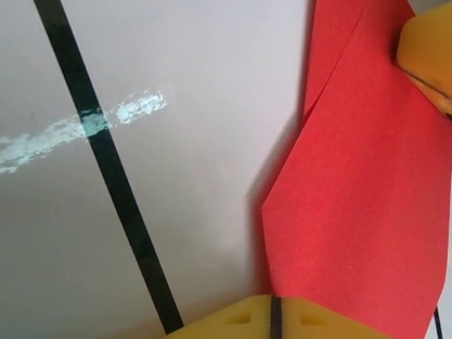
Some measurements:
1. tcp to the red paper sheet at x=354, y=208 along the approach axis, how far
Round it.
4 cm in the pointing direction.
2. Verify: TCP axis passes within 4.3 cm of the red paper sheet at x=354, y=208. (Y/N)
Y.
